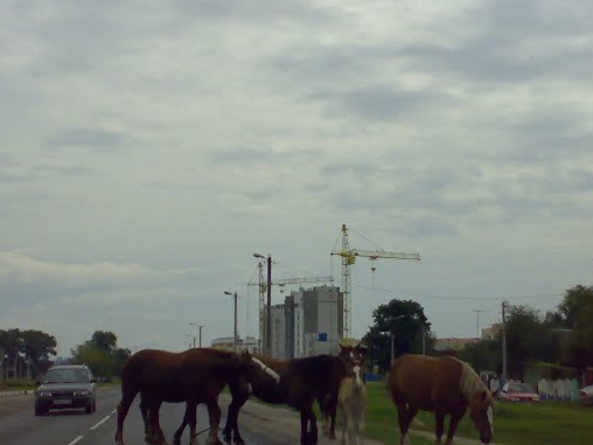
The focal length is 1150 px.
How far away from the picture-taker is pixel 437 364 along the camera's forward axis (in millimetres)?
22743

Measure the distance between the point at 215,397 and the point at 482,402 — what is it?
512 centimetres

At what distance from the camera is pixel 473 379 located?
22.0 metres

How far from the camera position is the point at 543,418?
43.0 metres

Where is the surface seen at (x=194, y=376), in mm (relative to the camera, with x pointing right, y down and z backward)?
(-2001, 3024, -22575)

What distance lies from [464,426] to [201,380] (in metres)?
16.0

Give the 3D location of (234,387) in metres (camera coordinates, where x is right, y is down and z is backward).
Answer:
(-1.29, 3.41, -23.85)

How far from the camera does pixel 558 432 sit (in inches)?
1376

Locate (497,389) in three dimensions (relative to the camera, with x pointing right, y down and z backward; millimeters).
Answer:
(12742, 10578, -72988)

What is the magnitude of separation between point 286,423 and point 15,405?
2056 cm

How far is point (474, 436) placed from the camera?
3216 centimetres

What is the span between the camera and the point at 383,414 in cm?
4947

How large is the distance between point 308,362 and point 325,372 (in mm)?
397

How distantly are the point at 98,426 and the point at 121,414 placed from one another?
29.1 feet

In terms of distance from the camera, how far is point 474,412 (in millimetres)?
21907

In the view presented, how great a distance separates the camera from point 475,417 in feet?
71.5

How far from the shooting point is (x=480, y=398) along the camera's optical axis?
71.6 feet

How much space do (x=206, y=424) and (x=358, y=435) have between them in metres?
13.8
